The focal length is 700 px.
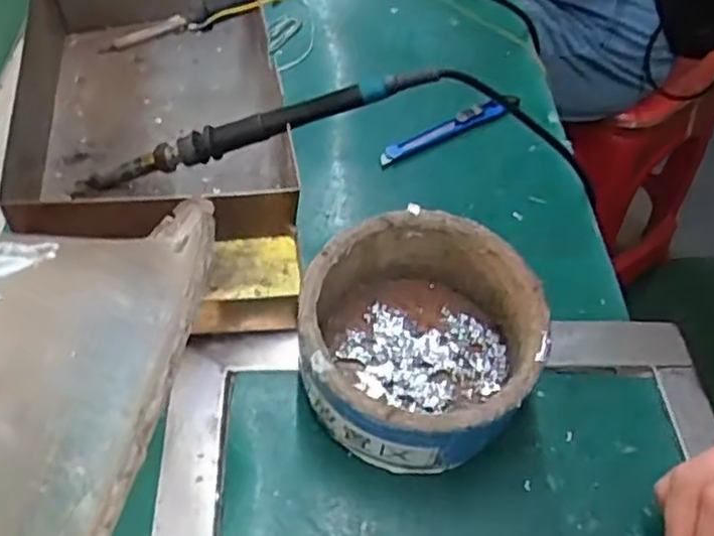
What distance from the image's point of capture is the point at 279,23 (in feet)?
2.012

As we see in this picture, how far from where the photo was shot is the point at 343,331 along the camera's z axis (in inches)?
15.88

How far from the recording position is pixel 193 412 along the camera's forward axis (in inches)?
14.67

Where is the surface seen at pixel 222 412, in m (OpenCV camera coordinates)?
(-0.073, 0.078, 0.375)

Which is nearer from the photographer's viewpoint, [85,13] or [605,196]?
[85,13]

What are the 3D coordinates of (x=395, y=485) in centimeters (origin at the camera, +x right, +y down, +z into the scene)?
(1.9, 11.1, 35.9)

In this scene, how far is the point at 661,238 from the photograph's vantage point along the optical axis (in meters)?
1.381

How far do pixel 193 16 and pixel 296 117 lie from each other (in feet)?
0.439

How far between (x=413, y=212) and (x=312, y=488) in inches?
6.08

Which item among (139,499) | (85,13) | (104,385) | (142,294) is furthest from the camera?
(85,13)

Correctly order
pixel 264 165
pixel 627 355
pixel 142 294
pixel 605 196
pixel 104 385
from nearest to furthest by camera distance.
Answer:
pixel 104 385
pixel 142 294
pixel 627 355
pixel 264 165
pixel 605 196

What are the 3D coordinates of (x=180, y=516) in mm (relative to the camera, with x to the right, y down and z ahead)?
(-86, 121, 336)

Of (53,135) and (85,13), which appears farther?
(85,13)

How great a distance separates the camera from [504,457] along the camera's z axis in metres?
0.370

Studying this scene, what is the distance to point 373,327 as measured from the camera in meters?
0.405

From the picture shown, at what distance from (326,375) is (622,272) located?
109.6 cm

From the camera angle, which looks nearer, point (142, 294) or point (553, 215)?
point (142, 294)

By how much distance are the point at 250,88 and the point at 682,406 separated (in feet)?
1.205

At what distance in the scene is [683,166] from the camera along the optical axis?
138.5cm

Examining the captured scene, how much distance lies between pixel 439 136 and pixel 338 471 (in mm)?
272

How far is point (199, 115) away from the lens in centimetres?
51.9

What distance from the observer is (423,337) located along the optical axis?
1.322ft

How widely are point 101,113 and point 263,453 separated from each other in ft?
0.961
